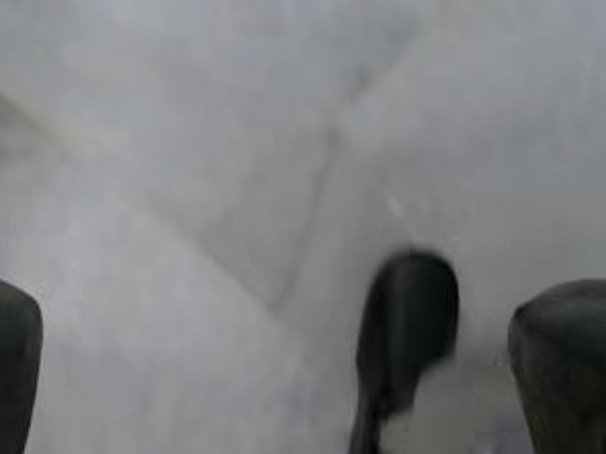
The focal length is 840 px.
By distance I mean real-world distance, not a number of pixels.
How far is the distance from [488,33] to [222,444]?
375mm

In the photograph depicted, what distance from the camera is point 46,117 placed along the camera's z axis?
0.644 meters

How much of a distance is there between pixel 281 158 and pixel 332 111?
0.173ft

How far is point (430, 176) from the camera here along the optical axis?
0.641 meters

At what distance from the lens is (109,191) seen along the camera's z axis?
2.107ft

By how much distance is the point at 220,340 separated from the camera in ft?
2.102

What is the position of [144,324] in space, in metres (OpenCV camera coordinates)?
(-0.126, 0.077, 0.641)

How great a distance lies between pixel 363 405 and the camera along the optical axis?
0.589 metres

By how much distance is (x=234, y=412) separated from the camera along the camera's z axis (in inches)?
25.23

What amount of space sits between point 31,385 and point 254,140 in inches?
21.67

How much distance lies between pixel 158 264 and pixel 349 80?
204mm

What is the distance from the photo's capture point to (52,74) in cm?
64.4

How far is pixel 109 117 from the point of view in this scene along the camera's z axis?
0.642 m

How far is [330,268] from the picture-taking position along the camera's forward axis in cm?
64.1

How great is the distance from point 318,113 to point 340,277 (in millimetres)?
127

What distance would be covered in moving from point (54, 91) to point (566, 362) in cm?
61.2

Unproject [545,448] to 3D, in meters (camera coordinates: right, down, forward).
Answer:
(0.027, 0.026, 0.096)

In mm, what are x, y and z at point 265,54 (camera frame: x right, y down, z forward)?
(-31, -132, 641)
